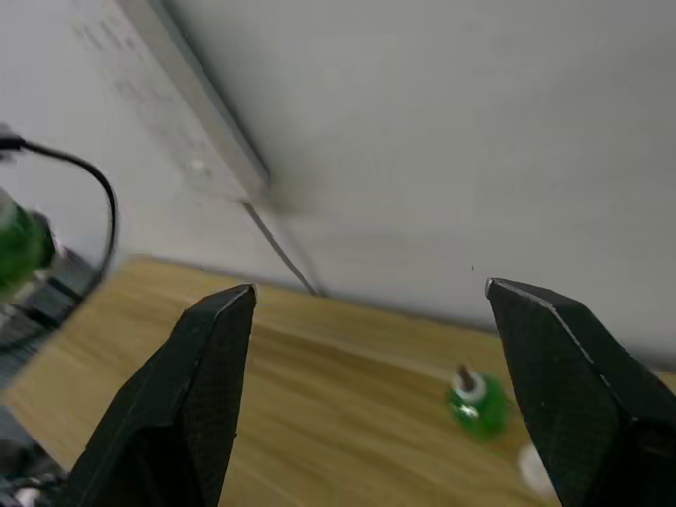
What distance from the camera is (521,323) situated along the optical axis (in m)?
0.088

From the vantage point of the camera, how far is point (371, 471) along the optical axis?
34.0 cm

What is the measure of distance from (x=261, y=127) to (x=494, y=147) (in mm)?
177

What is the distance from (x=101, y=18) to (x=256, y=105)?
0.355 ft

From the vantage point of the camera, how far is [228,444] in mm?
78

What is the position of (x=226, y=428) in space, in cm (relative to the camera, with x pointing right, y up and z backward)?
(-2.1, -3.3, -7.6)

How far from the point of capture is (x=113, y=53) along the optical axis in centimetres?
27.9

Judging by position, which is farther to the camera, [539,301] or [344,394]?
[344,394]

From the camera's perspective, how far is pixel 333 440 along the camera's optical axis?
372mm

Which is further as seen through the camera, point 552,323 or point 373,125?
point 373,125

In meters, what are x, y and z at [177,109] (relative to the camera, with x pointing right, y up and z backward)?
(-0.116, 0.101, -0.295)

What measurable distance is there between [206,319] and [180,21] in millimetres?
272

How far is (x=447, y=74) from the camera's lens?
0.222 m

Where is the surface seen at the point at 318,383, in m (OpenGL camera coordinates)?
(-0.021, -0.137, -0.421)

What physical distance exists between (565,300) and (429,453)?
29.8 cm

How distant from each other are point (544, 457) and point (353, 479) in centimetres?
30.6

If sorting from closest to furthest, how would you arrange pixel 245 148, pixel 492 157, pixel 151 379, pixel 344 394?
pixel 151 379 < pixel 492 157 < pixel 245 148 < pixel 344 394

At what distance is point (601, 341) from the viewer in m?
0.068

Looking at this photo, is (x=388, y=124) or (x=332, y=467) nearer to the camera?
(x=388, y=124)

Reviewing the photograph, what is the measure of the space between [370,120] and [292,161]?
9.3 centimetres

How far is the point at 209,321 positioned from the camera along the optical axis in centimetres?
7.5

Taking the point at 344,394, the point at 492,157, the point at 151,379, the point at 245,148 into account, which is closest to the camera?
the point at 151,379

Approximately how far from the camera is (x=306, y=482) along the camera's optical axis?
1.166ft
